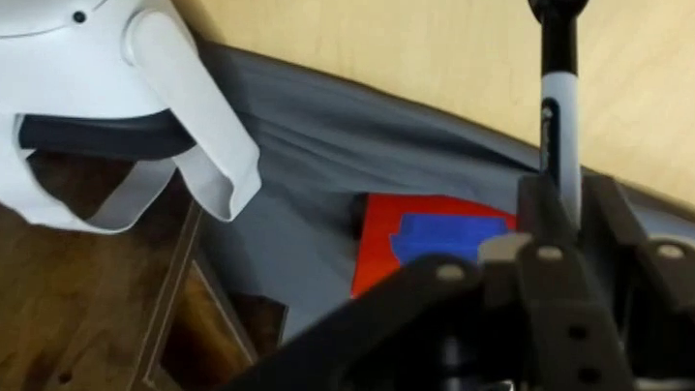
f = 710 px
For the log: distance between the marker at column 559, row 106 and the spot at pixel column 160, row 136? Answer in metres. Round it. They're about 0.26 m apart.
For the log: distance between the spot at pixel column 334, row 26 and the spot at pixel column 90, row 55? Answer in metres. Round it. They're about 0.13 m apart.
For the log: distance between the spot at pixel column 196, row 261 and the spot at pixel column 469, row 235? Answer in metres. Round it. They're about 0.19 m apart.
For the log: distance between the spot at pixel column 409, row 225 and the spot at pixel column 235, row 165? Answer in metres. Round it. They're about 0.15 m apart.
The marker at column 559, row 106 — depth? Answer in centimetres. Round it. It's roughly 16 cm from the lens.
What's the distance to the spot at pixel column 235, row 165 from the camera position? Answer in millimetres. Roughly 414 mm.
